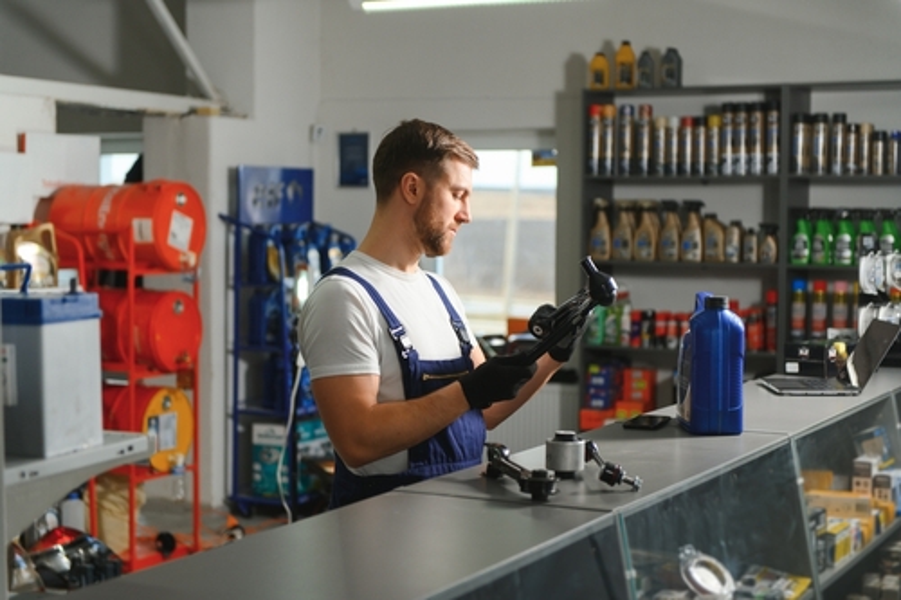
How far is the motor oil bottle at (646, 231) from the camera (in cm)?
706.2
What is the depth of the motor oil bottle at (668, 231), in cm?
702.0
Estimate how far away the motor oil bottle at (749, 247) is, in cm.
685.5
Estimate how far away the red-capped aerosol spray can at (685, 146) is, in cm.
693.8
